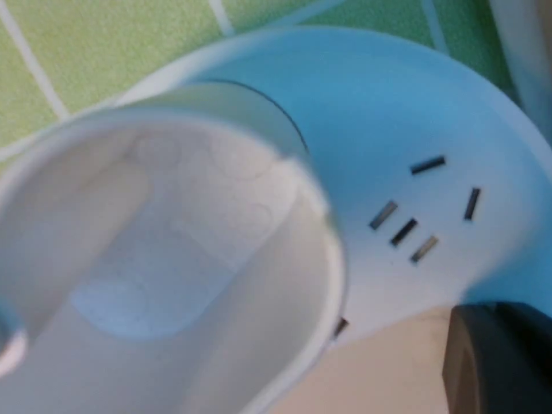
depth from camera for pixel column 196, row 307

Relative to the camera, pixel column 196, row 307 sits at a depth of 0.122 m.

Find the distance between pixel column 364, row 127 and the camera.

The camera is separated from pixel column 364, row 127 by 0.110 m.

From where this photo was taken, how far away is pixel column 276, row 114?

The distance between the lens and pixel column 276, row 114 is 0.096 m.

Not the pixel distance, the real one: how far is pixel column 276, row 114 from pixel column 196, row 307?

The distance separating pixel column 276, row 114 and pixel column 196, row 307 is roughly 0.052 m.

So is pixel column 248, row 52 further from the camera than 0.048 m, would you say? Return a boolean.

True

